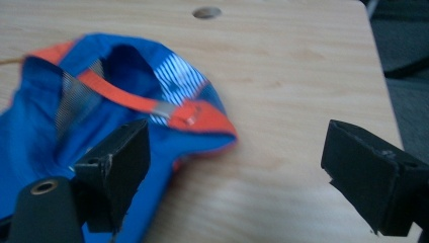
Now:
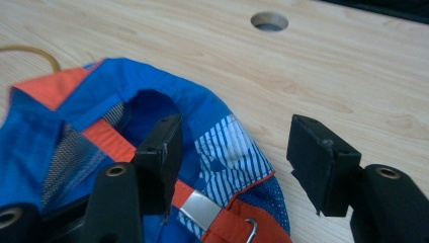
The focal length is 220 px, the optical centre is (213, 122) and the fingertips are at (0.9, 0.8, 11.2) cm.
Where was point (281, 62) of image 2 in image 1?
[217, 34]
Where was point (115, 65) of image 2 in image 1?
[93, 37]
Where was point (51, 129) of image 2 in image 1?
[52, 88]
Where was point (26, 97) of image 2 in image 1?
[35, 65]
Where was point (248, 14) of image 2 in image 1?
[189, 11]
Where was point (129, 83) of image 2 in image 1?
[104, 46]
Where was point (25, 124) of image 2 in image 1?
[34, 86]
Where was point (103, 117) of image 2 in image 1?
[91, 69]
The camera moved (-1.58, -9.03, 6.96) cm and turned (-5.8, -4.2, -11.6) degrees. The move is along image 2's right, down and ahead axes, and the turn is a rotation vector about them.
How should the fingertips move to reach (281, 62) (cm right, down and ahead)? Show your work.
Match in image 1: (217, 34)
Lens distortion: small
Corrected for the turn = (217, 34) rotated by (5.8, 4.2, 11.6) degrees = (255, 11)
Disparity in y = 11 − 62 = -51 px
Pixels from centre = 11 − 122 = -111 px
Depth = (focal length × move down − pixels from centre × move ahead) / disparity = (220 × (-9.03) − (-111) × 6.96) / (-51) = (-1986.6 − (-772.56)) / (-51) = -1214.04 / (-51) = 23.8 cm
Right of the camera = (x − centre x) × depth / focal length = (281 − 213) × 23.8 / 220 = 7.4 cm
Down from the camera = (y − centre y) × depth / focal length = (62 − 122) × 23.8 / 220 = -6.5 cm
From the fingertips = (right, down, depth) − fingertips = (7.4, -6.5, 23.8) − (0.9, 0.8, 11.2) = (6.5, -7.3, 12.6) cm
Is that point where the fingertips would close? no
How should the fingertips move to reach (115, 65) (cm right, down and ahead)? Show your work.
Match in image 1: (93, 37)
Lens distortion: small
Corrected for the turn = (93, 37) rotated by (5.8, 4.2, 11.6) degrees = (129, -8)
Disparity in y = -8 − 65 = -73 px
Pixels from centre = -8 − 122 = -130 px
Depth = (focal length × move down − pixels from centre × move ahead) / disparity = (220 × (-9.03) − (-130) × 6.96) / (-73) = (-1986.6 − (-904.8)) / (-73) = -1081.8 / (-73) = 14.8 cm
Right of the camera = (x − centre x) × depth / focal length = (115 − 213) × 14.8 / 220 = -6.6 cm
Down from the camera = (y − centre y) × depth / focal length = (65 − 122) × 14.8 / 220 = -3.8 cm
From the fingertips = (right, down, depth) − fingertips = (-6.6, -3.8, 14.8) − (0.9, 0.8, 11.2) = (-7.5, -4.6, 3.6) cm
Is that point where the fingertips would close? no
